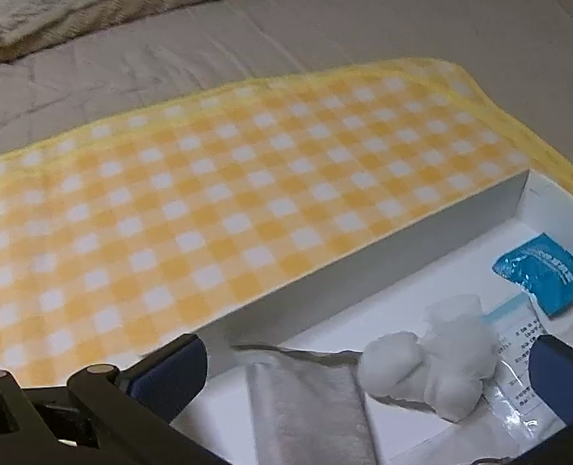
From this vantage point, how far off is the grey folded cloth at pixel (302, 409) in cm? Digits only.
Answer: 24.2
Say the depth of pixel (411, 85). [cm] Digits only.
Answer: 52.8
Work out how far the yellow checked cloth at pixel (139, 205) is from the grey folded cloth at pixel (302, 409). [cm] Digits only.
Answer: 23.5
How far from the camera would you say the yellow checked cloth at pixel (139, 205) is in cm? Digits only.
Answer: 40.1
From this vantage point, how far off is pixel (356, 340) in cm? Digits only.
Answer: 30.6
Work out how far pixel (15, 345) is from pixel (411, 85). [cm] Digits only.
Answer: 47.4
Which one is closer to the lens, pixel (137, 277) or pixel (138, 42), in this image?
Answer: pixel (137, 277)
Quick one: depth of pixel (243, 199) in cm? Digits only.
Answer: 40.4
